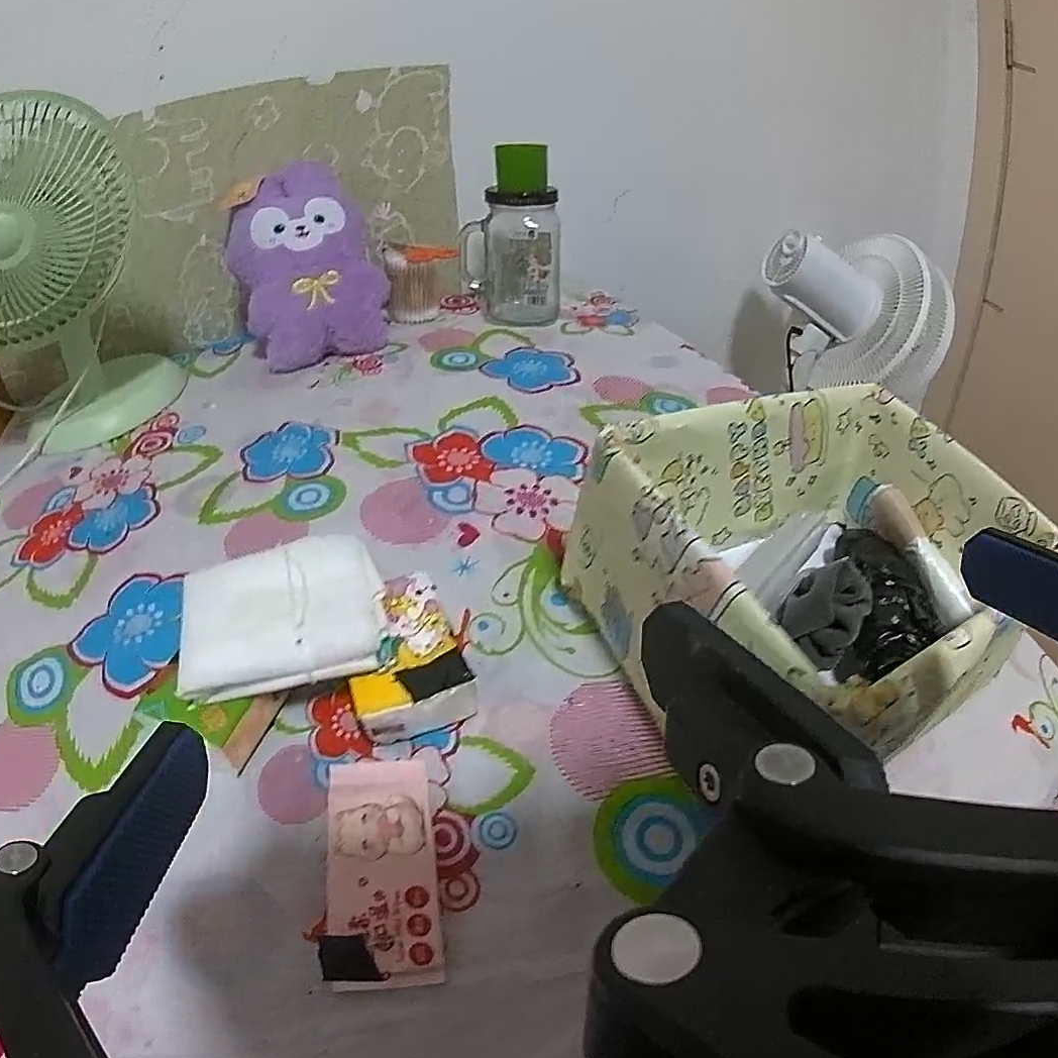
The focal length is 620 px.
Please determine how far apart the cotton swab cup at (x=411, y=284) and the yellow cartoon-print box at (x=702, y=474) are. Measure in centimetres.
Roughly 43.9 centimetres in a straight line.
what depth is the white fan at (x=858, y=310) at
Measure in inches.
About 25.6 inches from the camera.
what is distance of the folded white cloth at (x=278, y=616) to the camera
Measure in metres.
Approximately 0.254 metres.
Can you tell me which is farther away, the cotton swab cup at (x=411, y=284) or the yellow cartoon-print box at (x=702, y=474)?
The cotton swab cup is further.
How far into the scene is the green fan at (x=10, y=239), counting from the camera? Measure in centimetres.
32.3 centimetres from the camera.
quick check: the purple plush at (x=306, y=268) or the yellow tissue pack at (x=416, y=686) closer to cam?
The nearer one is the yellow tissue pack.
